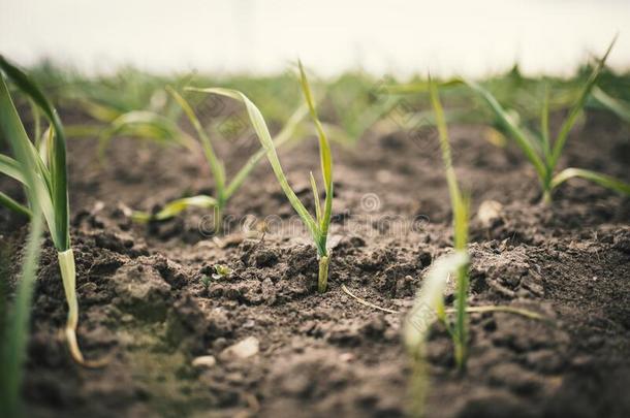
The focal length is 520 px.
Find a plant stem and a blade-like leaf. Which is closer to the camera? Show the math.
Plant stem: pixel (71, 300), depth: about 28.8 cm
Blade-like leaf: pixel (323, 161), depth: about 32.5 cm
Depths: 28.8 < 32.5
Answer: plant stem
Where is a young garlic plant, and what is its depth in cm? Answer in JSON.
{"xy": [447, 268], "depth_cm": 24.2}
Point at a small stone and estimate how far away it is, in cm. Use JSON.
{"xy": [242, 349], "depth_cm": 30.2}
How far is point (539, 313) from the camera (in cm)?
29.1
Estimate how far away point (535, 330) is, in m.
0.28
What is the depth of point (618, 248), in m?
0.38
